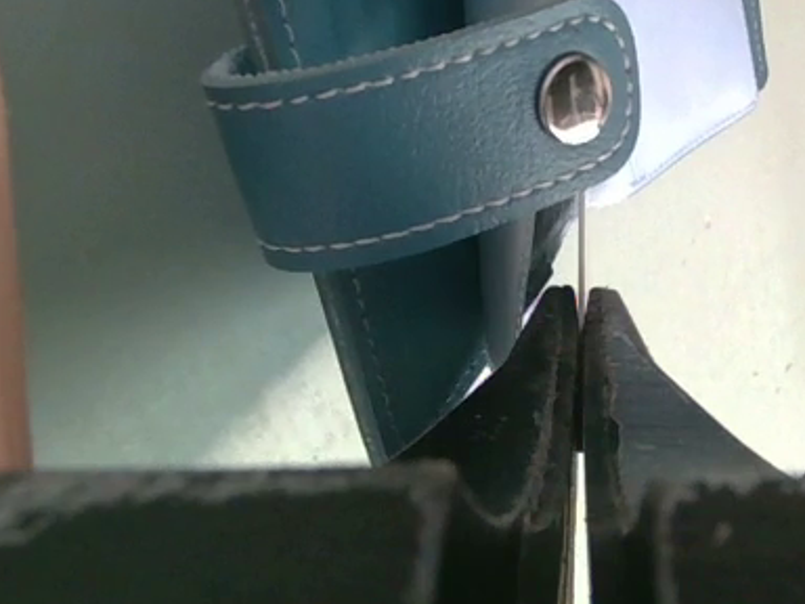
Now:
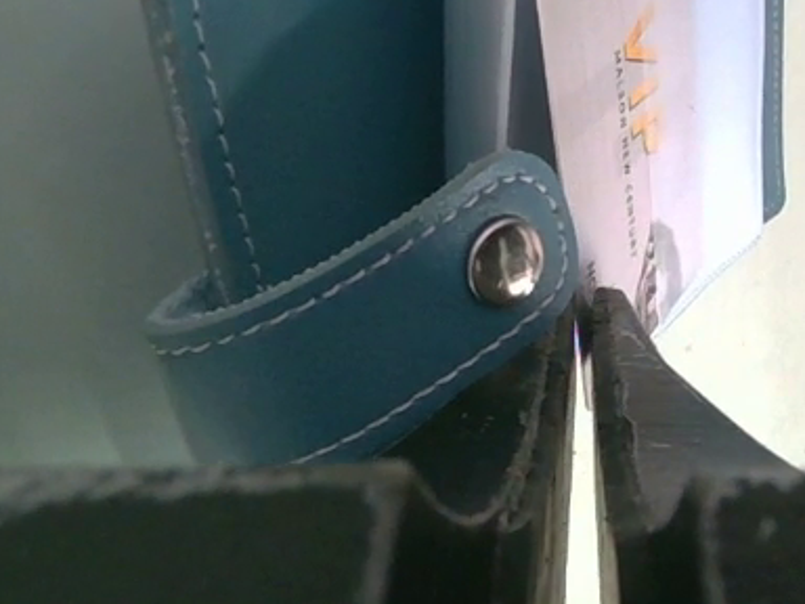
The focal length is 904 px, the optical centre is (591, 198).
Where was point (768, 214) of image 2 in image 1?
[770, 89]
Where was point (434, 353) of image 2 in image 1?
moved
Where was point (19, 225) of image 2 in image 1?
[108, 19]
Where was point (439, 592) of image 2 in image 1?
on the gripper
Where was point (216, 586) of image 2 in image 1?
on the gripper
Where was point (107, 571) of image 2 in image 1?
on the gripper
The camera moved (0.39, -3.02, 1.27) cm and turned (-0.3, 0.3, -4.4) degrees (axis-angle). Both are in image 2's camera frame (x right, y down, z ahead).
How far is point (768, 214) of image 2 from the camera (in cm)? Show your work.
In image 1: (770, 89)
Lens distortion: small
Without the rotation = (770, 89) rotated by (0.3, -0.3, 4.4) degrees = (773, 98)
Shift in y = 98 - 214 = -116 px
Pixels from centre = 98 - 198 = -100 px
Depth = (focal length × move down - pixels from centre × move ahead) / shift = (904 × (-3.02) - (-100) × 1.27) / (-116) = (-2730.08 - (-127)) / (-116) = -2603.08 / (-116) = 22.4 cm
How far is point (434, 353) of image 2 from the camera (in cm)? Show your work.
In image 1: it moved, so can't triangulate
Depth ≈ 9.7 cm
